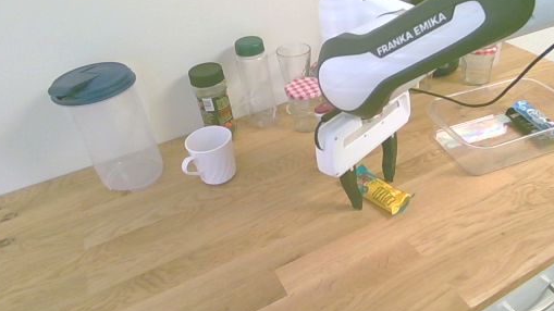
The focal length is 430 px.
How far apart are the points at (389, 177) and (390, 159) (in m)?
0.043
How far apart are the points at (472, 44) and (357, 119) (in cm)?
27.4
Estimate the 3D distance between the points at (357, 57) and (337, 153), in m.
0.199
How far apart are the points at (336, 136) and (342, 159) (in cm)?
4.0
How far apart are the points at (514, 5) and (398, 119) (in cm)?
37.5
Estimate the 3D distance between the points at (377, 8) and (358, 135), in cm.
19.2
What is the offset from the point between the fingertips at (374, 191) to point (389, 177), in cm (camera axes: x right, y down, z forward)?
2.7, -2.3, 1.8
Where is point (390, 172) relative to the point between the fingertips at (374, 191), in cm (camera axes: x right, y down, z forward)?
2.8, -3.4, 0.9
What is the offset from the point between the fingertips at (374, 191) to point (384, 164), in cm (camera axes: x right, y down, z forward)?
1.8, -4.7, 0.9
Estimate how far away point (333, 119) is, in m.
0.611
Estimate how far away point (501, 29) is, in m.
0.353
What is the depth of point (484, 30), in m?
0.359
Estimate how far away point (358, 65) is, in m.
0.446
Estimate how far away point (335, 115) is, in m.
0.609
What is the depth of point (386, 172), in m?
0.758
